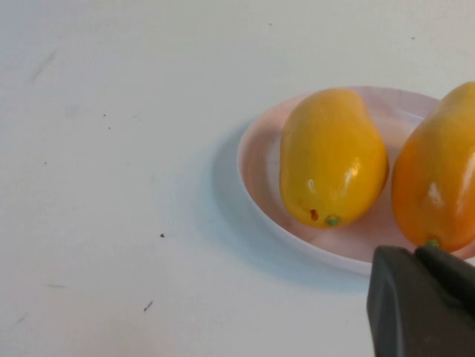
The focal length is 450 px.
If the camera wanted to lean toward the pink plate near <346, 247>, which way would it lean, right or left? right
Looking at a transparency of this image from the side where it reads correctly, is the fruit near <334, 155> to the right or left? right
